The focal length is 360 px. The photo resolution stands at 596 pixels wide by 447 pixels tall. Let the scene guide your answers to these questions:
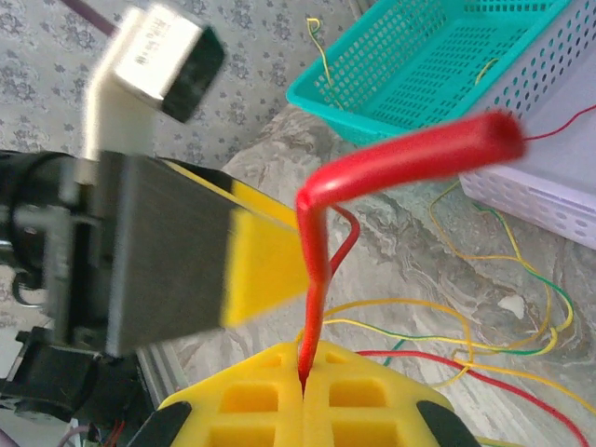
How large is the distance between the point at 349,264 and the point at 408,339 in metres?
0.110

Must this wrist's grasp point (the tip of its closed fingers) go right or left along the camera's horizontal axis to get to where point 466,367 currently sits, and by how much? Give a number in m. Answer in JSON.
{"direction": "right", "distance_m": 0.137}

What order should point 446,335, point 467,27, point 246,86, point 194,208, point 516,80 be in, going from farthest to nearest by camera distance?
point 246,86, point 467,27, point 516,80, point 446,335, point 194,208

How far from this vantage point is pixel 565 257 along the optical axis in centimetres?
31.0

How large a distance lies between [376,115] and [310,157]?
117 mm

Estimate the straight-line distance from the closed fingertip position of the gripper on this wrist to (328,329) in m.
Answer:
0.299

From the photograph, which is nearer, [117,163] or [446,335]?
[117,163]

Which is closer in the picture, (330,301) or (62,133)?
(330,301)

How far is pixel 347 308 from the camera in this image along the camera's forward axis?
384 millimetres

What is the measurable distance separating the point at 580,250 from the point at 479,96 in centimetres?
16.0

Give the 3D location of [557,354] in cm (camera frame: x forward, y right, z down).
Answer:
(27.5, 19.7, 10.0)

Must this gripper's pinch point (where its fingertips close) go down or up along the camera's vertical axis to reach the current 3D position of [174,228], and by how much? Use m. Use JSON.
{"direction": "up", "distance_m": 0.034}

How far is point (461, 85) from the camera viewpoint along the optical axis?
48.9cm

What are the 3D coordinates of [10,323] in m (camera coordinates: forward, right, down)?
(0.644, -0.517, 0.178)

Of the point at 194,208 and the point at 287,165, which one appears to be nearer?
the point at 194,208

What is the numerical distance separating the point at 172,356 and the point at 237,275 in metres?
0.422

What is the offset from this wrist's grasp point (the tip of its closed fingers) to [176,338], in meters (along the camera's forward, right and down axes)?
(0.010, -0.036, -0.003)

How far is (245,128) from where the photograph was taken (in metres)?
0.738

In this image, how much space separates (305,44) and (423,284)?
1.891 feet

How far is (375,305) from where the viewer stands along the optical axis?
371 mm

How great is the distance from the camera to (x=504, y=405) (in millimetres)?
272

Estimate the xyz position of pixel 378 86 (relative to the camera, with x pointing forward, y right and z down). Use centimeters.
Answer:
(55.8, 12.2, -21.2)

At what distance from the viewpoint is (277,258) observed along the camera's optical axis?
0.109 m

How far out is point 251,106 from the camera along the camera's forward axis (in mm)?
726

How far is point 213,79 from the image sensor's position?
0.186 m

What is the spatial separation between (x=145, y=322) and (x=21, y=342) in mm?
358

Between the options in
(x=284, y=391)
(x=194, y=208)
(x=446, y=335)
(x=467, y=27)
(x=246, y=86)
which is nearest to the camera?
(x=284, y=391)
